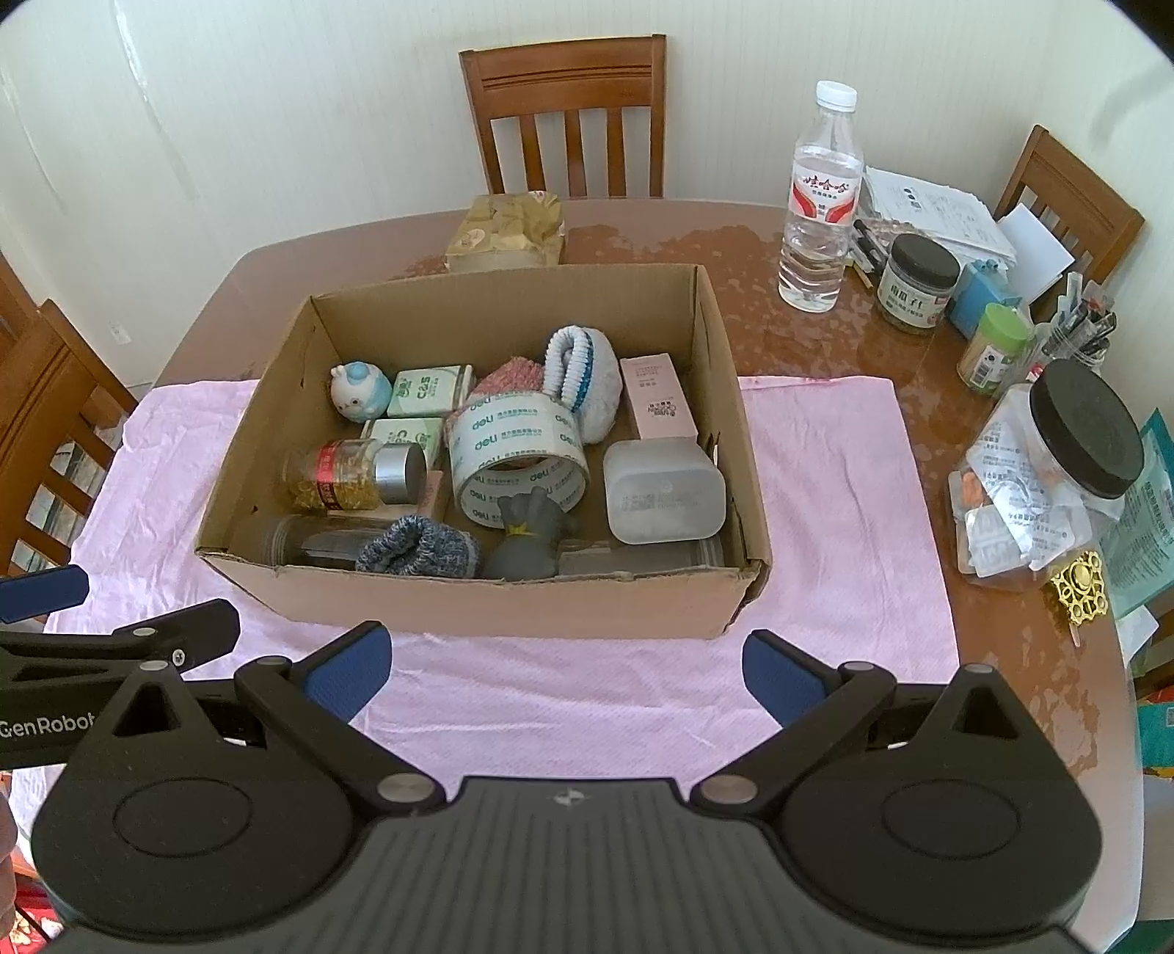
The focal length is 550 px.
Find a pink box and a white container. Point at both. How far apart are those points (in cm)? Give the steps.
Pink box: at (657, 397), depth ≈ 36.6 cm
White container: at (665, 492), depth ≈ 27.5 cm
Difference across the image ≈ 6.8 cm
Depth difference = 36.6 − 27.5 = 9.1 cm
Straight-line distance = √(difference across the image² + depth difference²) = √(6.8² + 9.1²) = 11.4 cm
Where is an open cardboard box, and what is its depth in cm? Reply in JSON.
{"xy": [470, 602], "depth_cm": 25.2}
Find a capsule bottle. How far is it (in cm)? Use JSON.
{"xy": [353, 474], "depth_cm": 30.8}
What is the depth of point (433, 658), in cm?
31.3
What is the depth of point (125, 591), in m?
0.344
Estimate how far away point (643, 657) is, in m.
0.306
